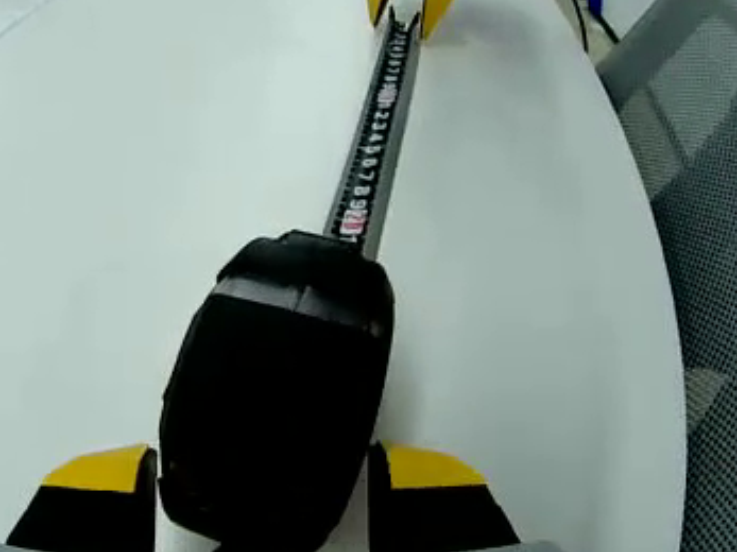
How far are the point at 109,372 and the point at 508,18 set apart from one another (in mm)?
441

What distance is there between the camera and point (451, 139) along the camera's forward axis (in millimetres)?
254

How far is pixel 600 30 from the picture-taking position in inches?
89.13

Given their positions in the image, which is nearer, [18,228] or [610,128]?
[18,228]

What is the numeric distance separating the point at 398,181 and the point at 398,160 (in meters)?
0.02

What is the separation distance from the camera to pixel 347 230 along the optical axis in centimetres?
19.6

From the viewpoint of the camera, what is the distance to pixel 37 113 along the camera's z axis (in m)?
0.23

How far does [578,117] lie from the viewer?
292 millimetres

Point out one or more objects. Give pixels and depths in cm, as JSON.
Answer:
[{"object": "case", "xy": [279, 391], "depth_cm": 8.0}]

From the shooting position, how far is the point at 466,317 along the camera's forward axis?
0.19 meters

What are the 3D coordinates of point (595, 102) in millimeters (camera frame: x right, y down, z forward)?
(190, -131, 310)

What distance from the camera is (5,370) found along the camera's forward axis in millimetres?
141

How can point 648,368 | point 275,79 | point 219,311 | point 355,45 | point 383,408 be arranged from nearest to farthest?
point 219,311 < point 383,408 < point 648,368 < point 275,79 < point 355,45

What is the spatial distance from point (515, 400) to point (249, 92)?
22.7 centimetres

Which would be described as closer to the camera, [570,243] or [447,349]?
[447,349]

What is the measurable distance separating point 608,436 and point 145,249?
0.22m

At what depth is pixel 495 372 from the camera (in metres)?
0.18

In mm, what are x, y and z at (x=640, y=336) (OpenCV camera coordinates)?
(140, 32, 198)
